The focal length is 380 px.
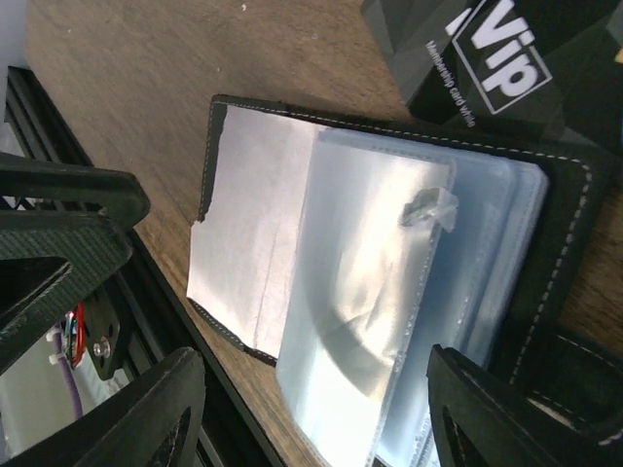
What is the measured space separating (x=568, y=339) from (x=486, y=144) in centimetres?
5.3

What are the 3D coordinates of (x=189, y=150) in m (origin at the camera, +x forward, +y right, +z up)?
(0.201, -0.064, 0.044)

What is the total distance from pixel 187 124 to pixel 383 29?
0.391 feet

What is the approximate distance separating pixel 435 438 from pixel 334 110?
10.7cm

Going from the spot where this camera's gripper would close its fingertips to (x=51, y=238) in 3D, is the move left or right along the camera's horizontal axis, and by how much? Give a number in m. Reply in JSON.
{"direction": "left", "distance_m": 0.069}

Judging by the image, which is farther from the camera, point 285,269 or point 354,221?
point 285,269

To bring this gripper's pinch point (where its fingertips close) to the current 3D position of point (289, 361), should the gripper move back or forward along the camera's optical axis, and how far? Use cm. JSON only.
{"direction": "forward", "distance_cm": 4.0}

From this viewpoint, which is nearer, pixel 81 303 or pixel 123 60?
pixel 123 60

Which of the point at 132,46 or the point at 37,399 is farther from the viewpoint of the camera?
the point at 37,399

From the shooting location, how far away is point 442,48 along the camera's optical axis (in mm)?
109

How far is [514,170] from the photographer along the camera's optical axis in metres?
0.089

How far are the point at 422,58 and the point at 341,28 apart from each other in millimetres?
35

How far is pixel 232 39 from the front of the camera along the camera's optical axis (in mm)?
171

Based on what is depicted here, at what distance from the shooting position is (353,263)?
0.353ft

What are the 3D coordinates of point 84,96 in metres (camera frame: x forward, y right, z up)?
(0.295, -0.177, 0.107)

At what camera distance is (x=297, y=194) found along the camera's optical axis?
0.139 metres

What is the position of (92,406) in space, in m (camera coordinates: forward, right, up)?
(0.321, -0.185, -0.148)

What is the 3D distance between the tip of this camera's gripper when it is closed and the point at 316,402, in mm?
28

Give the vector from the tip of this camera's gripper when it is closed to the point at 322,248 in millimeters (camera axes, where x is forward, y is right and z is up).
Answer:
(26, 3, 30)

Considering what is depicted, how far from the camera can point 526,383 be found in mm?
96

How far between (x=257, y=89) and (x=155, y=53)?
9.6cm

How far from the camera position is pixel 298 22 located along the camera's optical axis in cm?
14.5

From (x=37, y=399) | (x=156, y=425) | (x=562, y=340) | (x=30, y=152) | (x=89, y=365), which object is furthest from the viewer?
(x=37, y=399)

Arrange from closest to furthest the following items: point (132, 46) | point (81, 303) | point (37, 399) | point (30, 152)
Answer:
point (132, 46) → point (81, 303) → point (30, 152) → point (37, 399)

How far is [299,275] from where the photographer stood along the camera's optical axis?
0.441 ft

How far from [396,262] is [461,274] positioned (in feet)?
0.057

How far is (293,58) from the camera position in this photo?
5.82 inches
